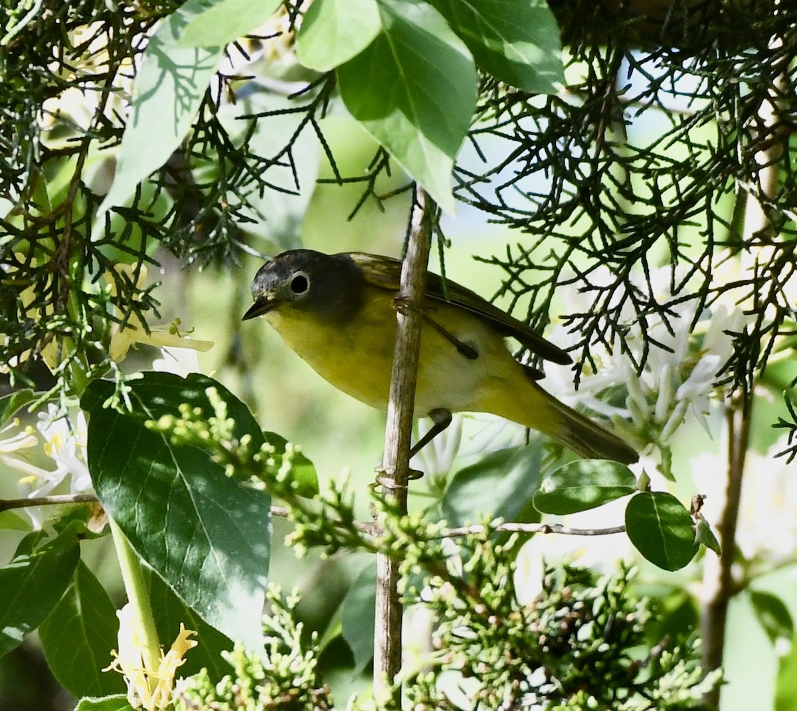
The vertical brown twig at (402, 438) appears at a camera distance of 36.5 cm.
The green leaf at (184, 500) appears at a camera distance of 35.1 cm.
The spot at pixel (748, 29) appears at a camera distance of 38.6 cm.
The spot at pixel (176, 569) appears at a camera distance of 34.2 cm.
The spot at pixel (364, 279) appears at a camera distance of 53.7 cm.
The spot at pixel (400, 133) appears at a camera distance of 28.5 cm.
